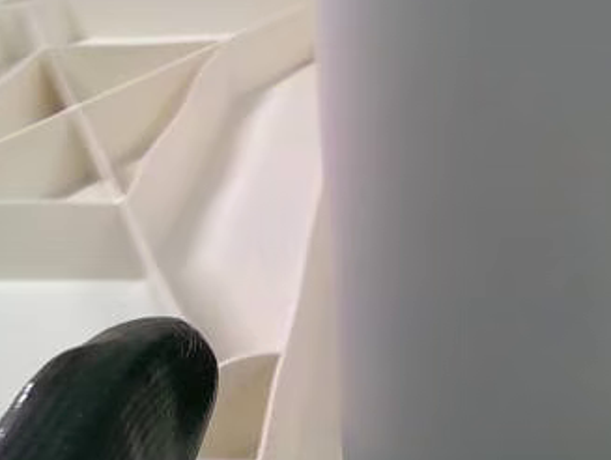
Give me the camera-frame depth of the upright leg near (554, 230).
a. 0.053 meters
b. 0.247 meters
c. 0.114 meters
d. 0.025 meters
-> a
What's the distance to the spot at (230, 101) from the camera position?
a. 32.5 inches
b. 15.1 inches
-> b
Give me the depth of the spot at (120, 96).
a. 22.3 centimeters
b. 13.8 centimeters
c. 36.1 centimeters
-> c
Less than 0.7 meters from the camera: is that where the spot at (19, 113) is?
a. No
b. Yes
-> b
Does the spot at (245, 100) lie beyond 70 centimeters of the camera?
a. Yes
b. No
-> b
